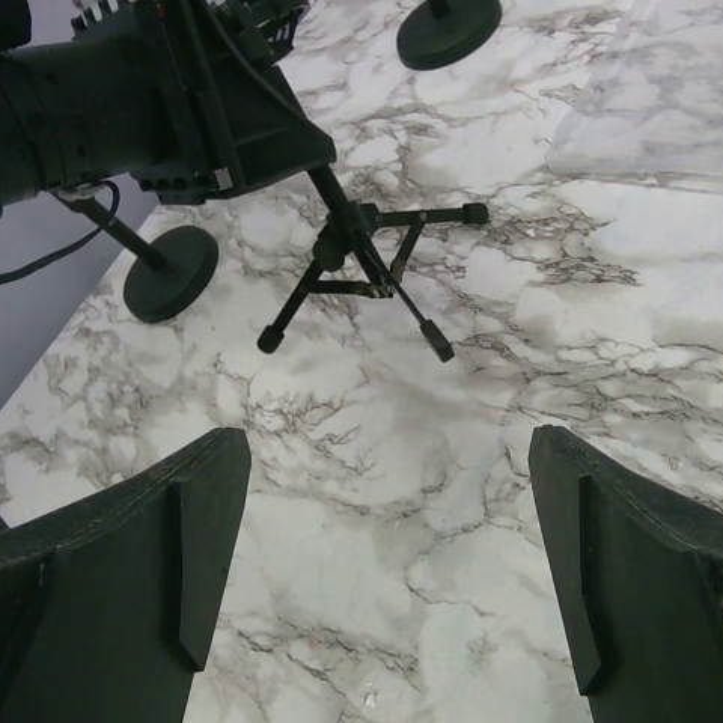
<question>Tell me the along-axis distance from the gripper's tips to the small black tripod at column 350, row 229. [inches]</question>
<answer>7.9</answer>
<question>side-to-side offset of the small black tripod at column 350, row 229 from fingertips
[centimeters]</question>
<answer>left by 2.8</answer>
